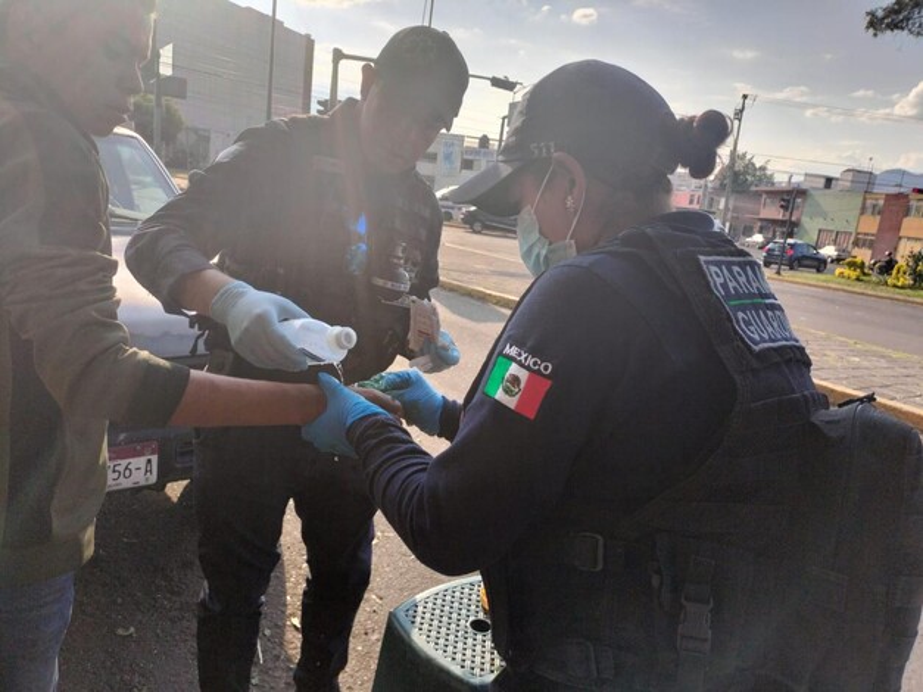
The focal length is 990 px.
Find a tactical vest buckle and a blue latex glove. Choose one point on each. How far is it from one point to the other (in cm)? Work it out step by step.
Tactical vest buckle: at (695, 626), depth ≈ 92.4 cm
Blue latex glove: at (259, 326), depth ≈ 118.9 cm
Gap across the image ≈ 54.1 cm
Depth gap = 118.9 - 92.4 = 26.5 cm
Total distance = sqrt(gap across the image^2 + depth gap^2) = sqrt(54.1^2 + 26.5^2) = 60.2 cm
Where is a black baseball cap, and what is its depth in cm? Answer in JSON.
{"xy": [582, 131], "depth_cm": 102.2}
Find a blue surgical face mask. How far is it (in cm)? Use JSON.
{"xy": [539, 243], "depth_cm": 119.4}
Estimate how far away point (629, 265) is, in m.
0.919
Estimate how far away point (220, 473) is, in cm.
139.2
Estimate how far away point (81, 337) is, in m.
0.971
